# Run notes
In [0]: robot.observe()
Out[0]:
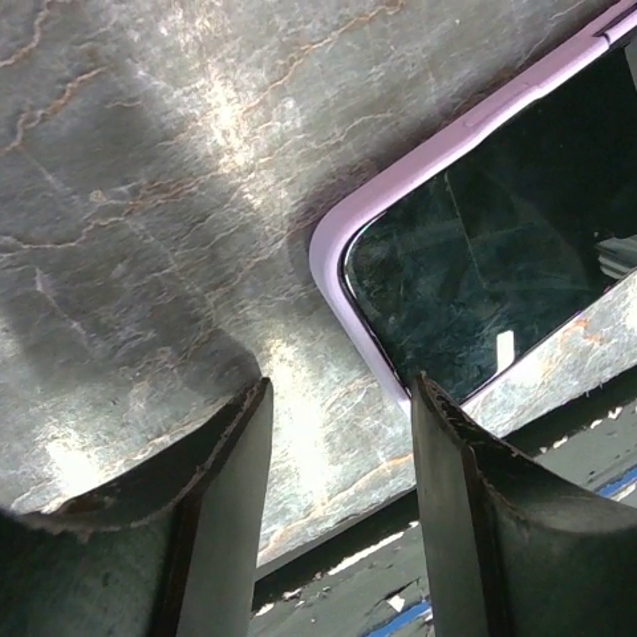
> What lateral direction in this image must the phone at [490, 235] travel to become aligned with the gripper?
left
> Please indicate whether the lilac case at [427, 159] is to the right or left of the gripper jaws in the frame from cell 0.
right
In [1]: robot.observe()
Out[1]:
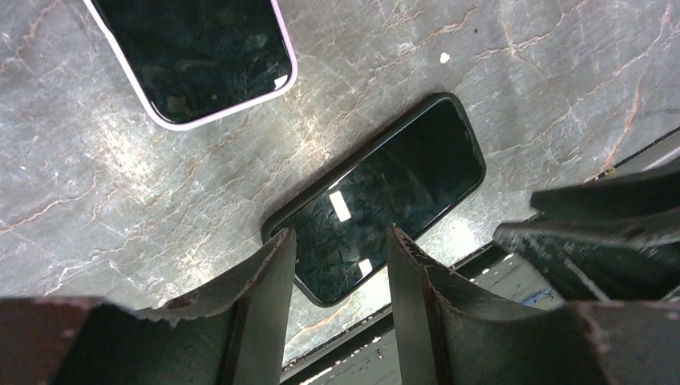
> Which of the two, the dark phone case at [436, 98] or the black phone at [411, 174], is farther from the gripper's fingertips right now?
the dark phone case
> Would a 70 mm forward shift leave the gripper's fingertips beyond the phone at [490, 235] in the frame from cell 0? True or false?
true
